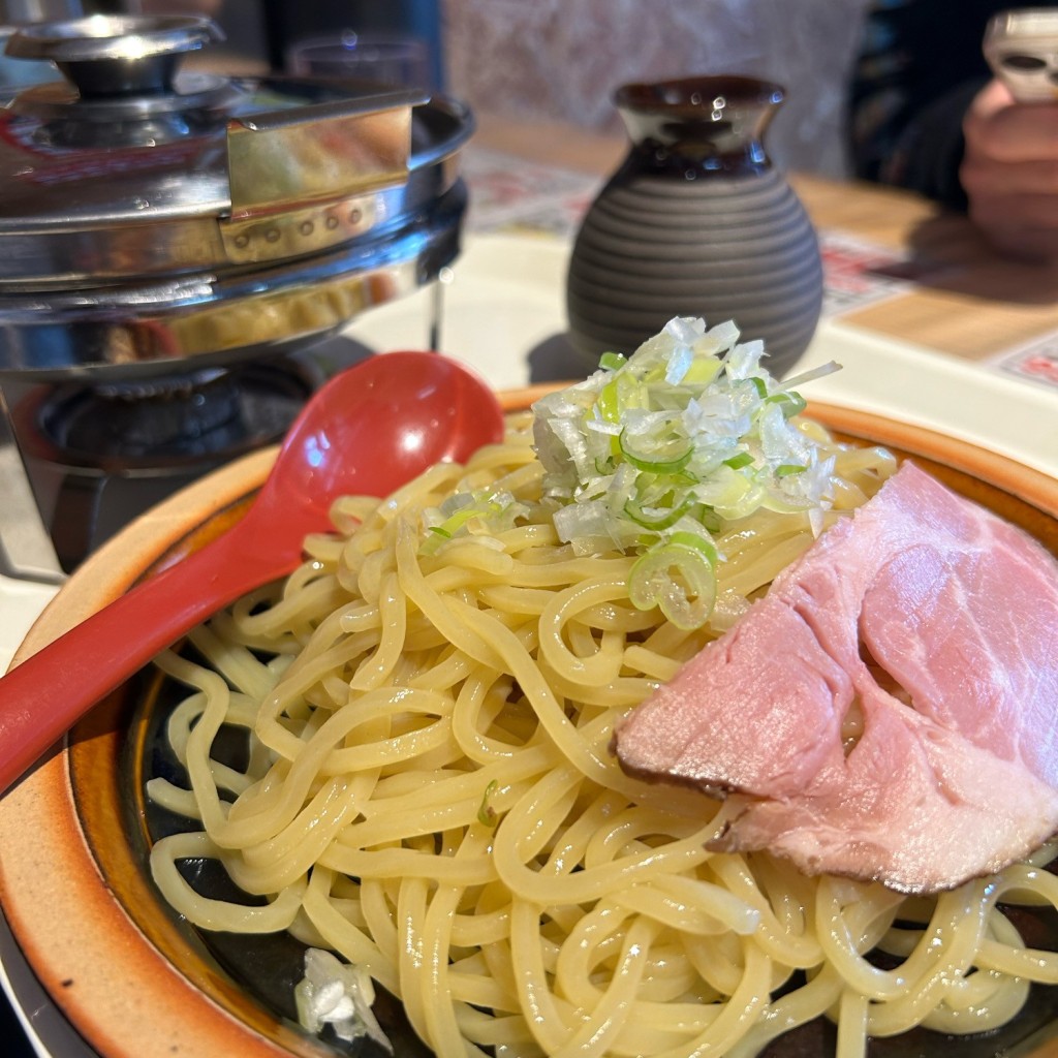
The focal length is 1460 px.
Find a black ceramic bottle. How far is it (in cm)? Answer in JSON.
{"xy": [696, 226], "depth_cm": 47.8}
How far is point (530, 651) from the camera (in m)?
0.356
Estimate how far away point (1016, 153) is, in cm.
61.9
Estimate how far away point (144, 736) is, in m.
0.357
